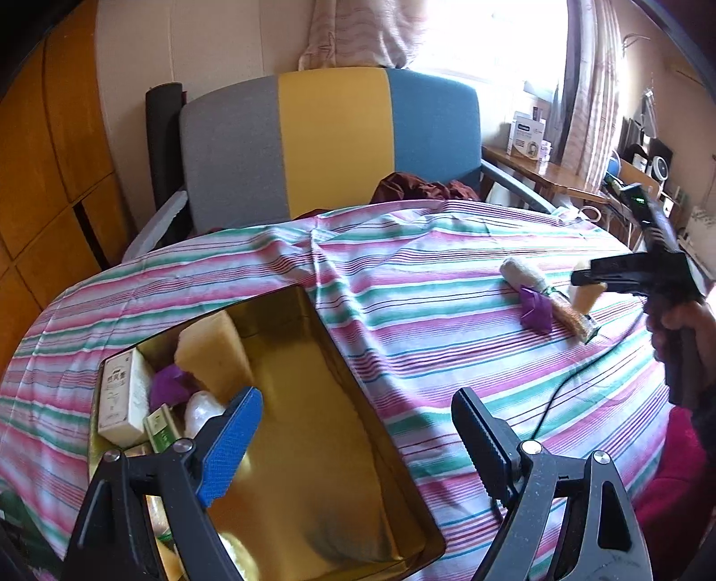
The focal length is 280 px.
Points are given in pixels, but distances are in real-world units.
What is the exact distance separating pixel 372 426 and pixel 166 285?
1.304ft

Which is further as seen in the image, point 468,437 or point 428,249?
point 428,249

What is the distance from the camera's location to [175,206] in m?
0.724

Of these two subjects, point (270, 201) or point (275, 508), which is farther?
point (270, 201)

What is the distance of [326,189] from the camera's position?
2.909ft

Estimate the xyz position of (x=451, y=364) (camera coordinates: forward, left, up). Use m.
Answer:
(0.275, -0.101, -0.054)

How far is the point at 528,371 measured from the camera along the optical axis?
26.4cm

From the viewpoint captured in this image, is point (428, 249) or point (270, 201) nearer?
point (428, 249)

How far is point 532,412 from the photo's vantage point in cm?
22.7

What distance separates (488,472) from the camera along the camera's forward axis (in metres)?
0.070

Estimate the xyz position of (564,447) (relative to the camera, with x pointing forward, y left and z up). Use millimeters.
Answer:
(192, -210, -136)

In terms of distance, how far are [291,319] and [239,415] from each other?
0.737 ft

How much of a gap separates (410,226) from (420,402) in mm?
314

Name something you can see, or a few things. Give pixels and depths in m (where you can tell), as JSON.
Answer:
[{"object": "white carton", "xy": [120, 397]}, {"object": "gold tin box", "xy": [313, 469], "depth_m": 0.206}, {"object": "wooden desk", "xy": [537, 172], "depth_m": 0.843}, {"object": "dark red garment", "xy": [415, 185], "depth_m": 0.668}, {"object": "green packet", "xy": [161, 429], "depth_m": 0.191}, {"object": "black cable", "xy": [552, 401]}]

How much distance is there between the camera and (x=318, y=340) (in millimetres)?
295

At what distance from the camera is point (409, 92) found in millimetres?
728

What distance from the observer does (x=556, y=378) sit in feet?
0.833

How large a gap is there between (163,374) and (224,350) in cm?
9.9
